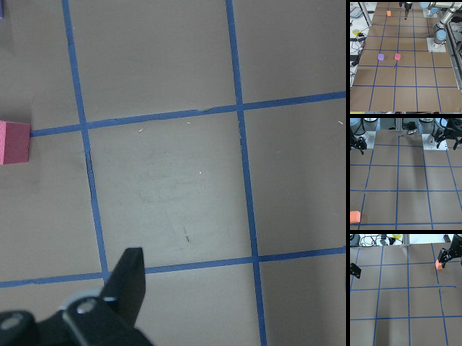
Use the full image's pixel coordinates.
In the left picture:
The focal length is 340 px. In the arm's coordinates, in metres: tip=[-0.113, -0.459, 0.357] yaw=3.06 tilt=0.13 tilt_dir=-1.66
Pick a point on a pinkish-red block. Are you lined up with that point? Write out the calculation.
Pinkish-red block: pixel (5, 142)
Where the gripper would land: (233, 177)
Gap right in the picture ≈ -0.314 m
Gap up in the picture ≈ 0.059 m
Picture right, in the arm's axes = (cos(yaw), sin(yaw)) = (cos(3.06), sin(3.06)) = (-0.997, 0.082)
Picture up, in the arm's axes = (-sin(yaw), cos(yaw)) = (-0.082, -0.997)
Move = gap right × picture right + gap up × picture up = -0.314 × (-0.997, 0.082) + 0.059 × (-0.082, -0.997) = (0.308, -0.085) m
Goal = tip + move = (-0.113, -0.459) + (0.308, -0.085) = (0.195, -0.544) m
Distance to move = √(0.308² + (-0.085)²) = 0.320 m
Lined up (within 0.02 m)? 0.320 ≥ 0.02, so no
